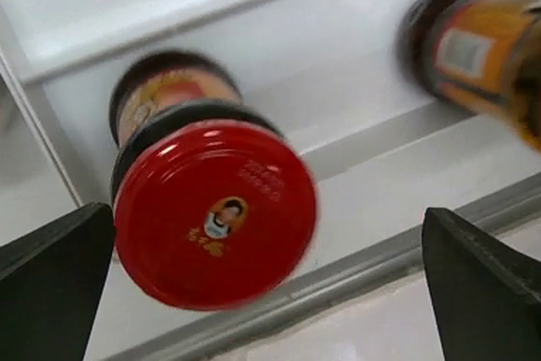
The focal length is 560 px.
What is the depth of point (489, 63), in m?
0.241
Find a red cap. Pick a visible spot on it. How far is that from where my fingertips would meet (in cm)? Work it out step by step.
Where the fingertips would meet: at (264, 218), depth ≈ 14.9 cm
Red cap: at (217, 201), depth ≈ 17.2 cm
Ahead = object depth - fingertip depth = 17.2 - 14.9 = 2.3 cm
Right of the fingertips ≈ -1.5 cm
Down from the fingertips ≈ -0.3 cm
Straight-line distance = sqrt(ahead^2 + right^2 + down^2) = sqrt(2.3^2 + (-1.5)^2 + (-0.3)^2) = 2.8 cm
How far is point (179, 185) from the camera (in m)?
0.167
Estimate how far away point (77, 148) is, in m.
0.290
